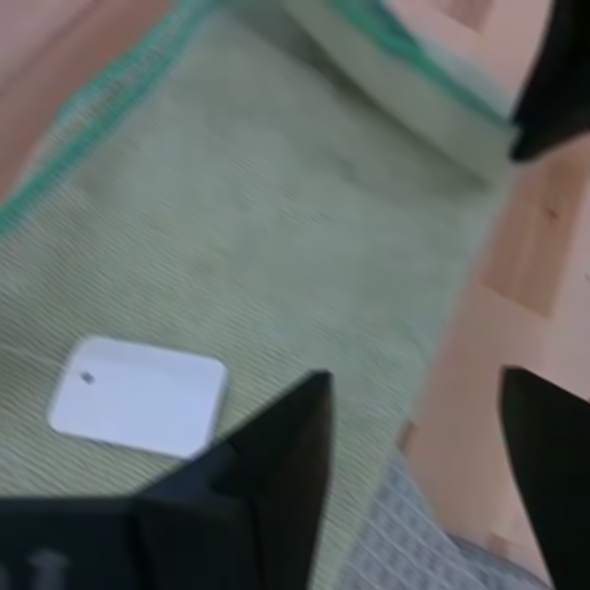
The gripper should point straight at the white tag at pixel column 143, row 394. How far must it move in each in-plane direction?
Left: 8.8 cm; down: 3.9 cm
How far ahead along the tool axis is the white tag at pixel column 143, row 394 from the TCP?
6.6 cm
